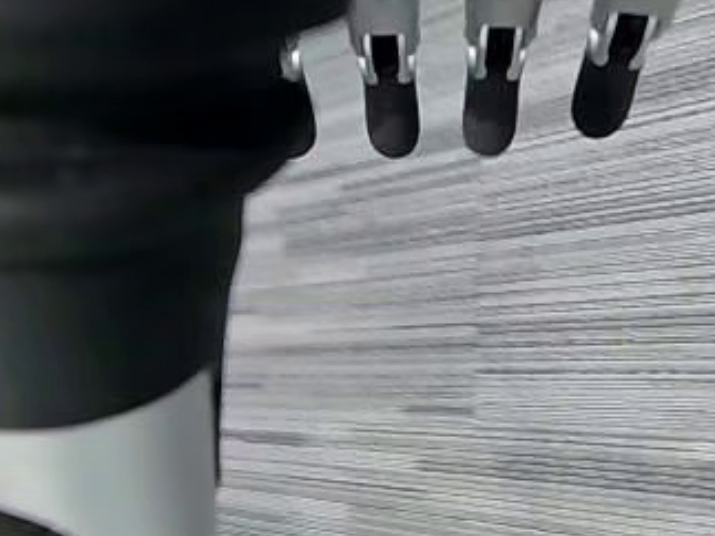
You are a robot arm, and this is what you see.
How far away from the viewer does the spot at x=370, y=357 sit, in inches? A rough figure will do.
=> About 30 inches
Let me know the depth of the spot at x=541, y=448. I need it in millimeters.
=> About 638 millimeters
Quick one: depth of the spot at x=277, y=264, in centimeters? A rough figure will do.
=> About 86 centimeters
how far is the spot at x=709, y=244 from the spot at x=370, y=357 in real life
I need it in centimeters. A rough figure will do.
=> About 35 centimeters
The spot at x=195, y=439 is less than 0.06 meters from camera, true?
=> No
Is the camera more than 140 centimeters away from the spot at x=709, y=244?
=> No
